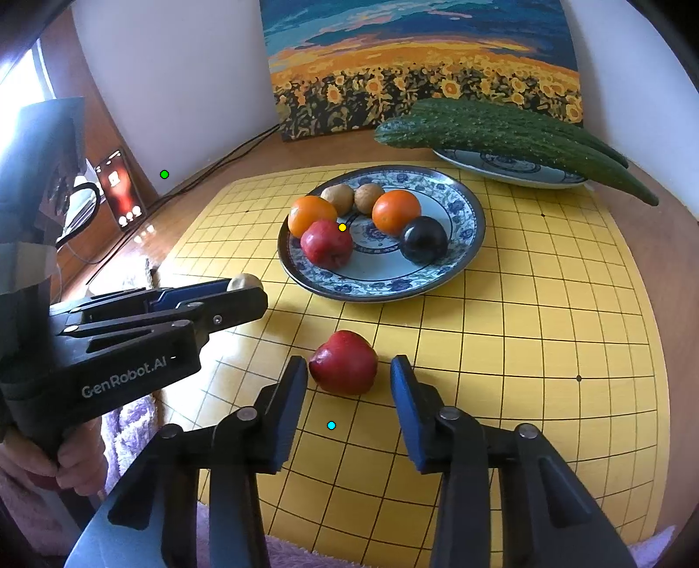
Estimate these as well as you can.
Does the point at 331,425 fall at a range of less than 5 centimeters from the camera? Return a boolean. False
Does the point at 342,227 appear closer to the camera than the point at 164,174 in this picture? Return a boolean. True
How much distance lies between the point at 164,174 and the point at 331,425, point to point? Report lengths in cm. 57.0
